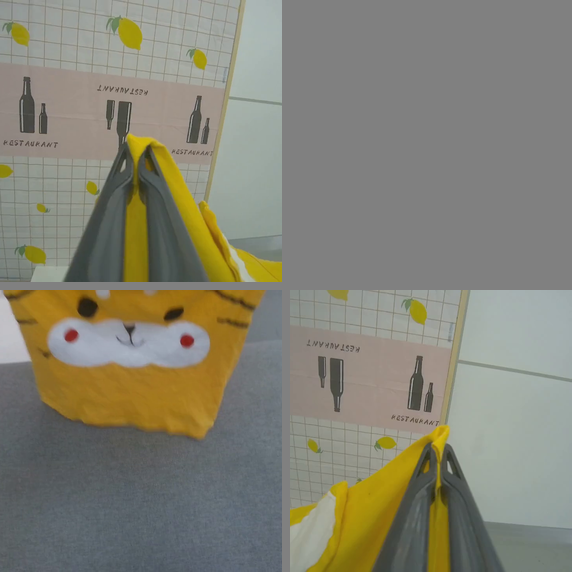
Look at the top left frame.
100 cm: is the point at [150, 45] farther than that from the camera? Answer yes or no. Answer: no
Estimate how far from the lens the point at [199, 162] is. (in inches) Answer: 30.8 in
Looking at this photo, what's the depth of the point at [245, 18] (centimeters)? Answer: 82.7 cm
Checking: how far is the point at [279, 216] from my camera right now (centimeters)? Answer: 119.1 cm
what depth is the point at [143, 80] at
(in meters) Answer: 0.650 m
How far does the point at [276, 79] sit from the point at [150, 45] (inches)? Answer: 27.8 in
